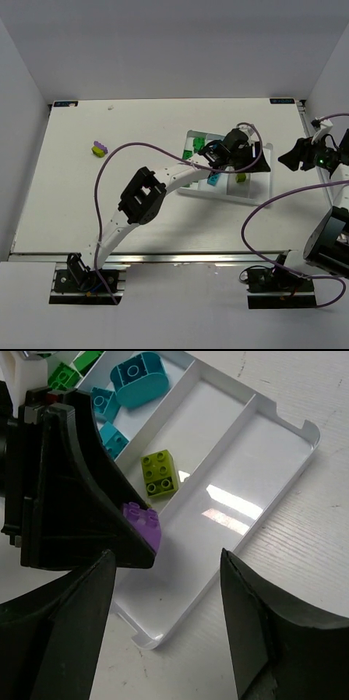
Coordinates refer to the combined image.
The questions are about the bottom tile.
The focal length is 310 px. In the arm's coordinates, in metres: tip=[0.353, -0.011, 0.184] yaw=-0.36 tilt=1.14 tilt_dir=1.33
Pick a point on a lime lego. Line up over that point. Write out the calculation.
Lime lego: pixel (158, 472)
Where the gripper would land: (217, 579)
Offset right in the picture ≈ -0.058 m
Offset up in the picture ≈ 0.111 m
Picture right, in the arm's axes = (cos(yaw), sin(yaw)) = (cos(-0.36), sin(-0.36)) = (0.936, -0.352)
Picture up, in the arm's axes = (-sin(yaw), cos(yaw)) = (0.352, 0.936)
Move = offset right * picture right + offset up * picture up = -0.058 * (0.936, -0.352) + 0.111 * (0.352, 0.936) = (-0.015, 0.124) m
New position = tip + move = (0.353, -0.011) + (-0.015, 0.124) = (0.338, 0.113) m
Length of the move = sqrt((-0.015)^2 + 0.124^2) = 0.125 m
Lined up already (within 0.02 m)? 0.125 >= 0.02, so no
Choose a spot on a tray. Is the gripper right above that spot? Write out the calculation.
Tray: pixel (297, 465)
Where the gripper would land: (217, 579)
Offset right in the picture ≈ 0.084 m
Offset up in the picture ≈ 0.112 m
Picture right, in the arm's axes = (cos(yaw), sin(yaw)) = (cos(-0.36), sin(-0.36)) = (0.936, -0.352)
Picture up, in the arm's axes = (-sin(yaw), cos(yaw)) = (0.352, 0.936)
Move = offset right * picture right + offset up * picture up = 0.084 * (0.936, -0.352) + 0.112 * (0.352, 0.936) = (0.118, 0.075) m
New position = tip + move = (0.353, -0.011) + (0.118, 0.075) = (0.471, 0.064) m
Length of the move = sqrt(0.118^2 + 0.075^2) = 0.140 m
Lined up (within 0.02 m)? 0.140 >= 0.02, so no
